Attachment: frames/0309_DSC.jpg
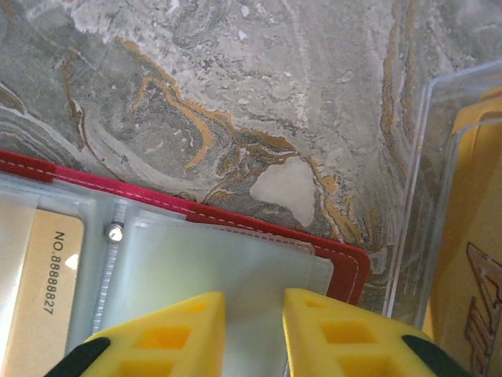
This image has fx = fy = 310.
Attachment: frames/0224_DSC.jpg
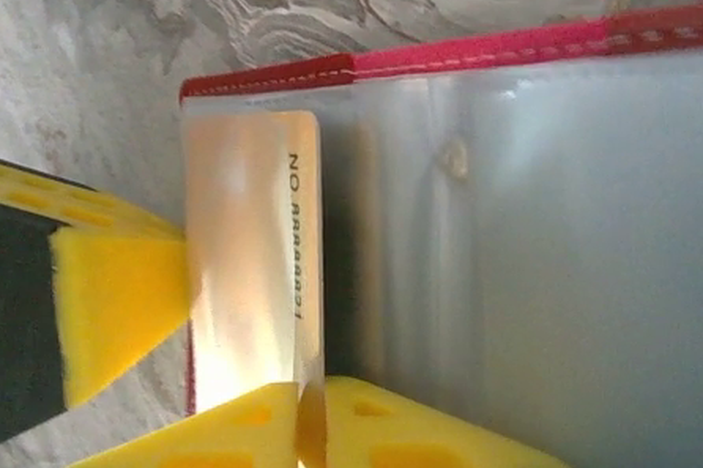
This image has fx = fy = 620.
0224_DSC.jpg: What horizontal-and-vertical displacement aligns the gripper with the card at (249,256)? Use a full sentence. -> To aim the arm at the card at (249,256), jog it 0.4 inches to the left and 0.5 inches up.
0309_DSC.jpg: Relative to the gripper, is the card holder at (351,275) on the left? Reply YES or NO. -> NO.
